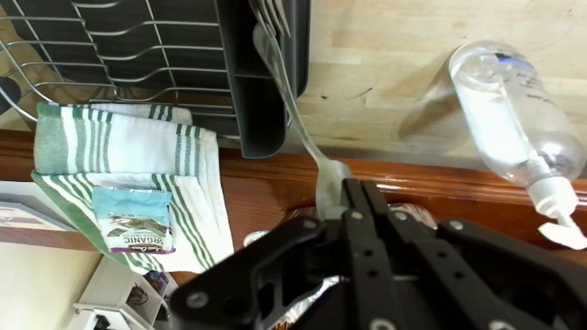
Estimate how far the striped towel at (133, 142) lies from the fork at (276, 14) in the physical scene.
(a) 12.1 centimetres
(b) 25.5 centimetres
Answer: b
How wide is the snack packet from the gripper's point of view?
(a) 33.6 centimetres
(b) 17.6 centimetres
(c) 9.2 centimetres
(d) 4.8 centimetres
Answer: c
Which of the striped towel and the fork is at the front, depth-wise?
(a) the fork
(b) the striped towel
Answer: a
